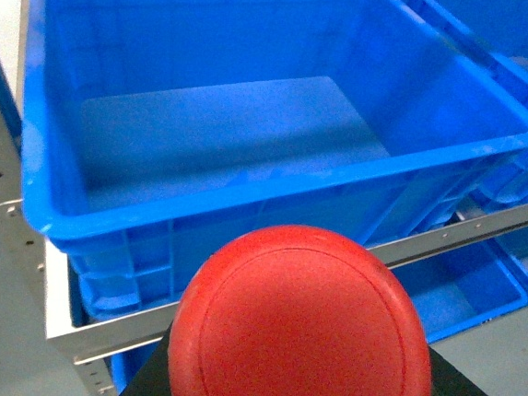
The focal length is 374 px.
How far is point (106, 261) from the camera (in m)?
0.254
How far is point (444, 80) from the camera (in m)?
0.433
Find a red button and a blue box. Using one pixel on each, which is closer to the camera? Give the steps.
Red button: at (300, 324), depth ~ 6.5 cm
Blue box: at (215, 203), depth ~ 23.7 cm
Compare the depths: 6.5 < 23.7
Closer to the camera: red button
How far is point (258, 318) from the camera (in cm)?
6.5
